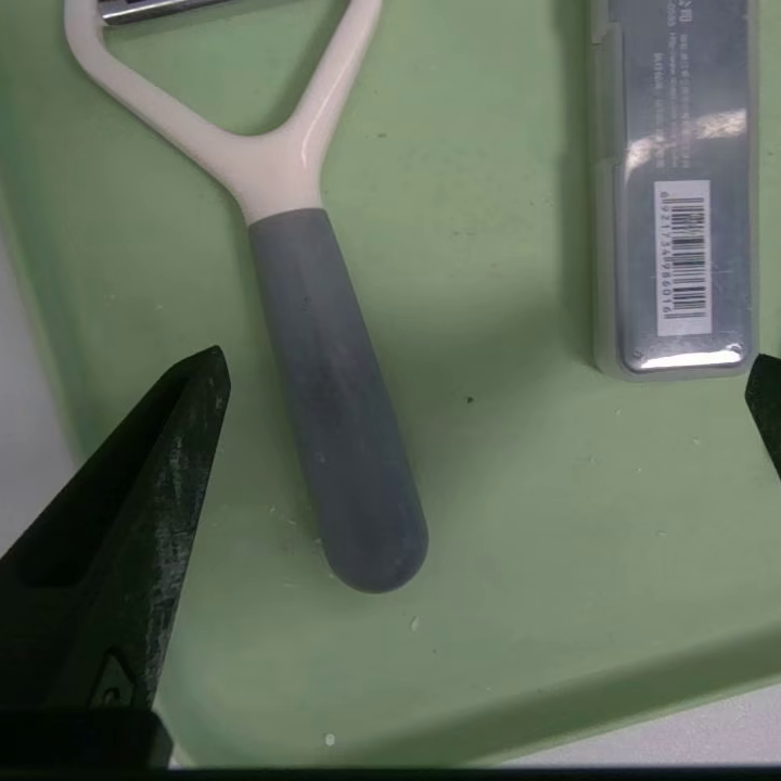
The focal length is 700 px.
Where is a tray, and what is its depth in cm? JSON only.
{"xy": [613, 600], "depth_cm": 18.0}
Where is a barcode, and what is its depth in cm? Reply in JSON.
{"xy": [680, 196], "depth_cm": 15.4}
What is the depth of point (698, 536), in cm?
18.0
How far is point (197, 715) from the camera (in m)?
0.171
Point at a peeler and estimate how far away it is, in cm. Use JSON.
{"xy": [266, 166], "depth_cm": 14.8}
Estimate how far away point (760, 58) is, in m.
0.166
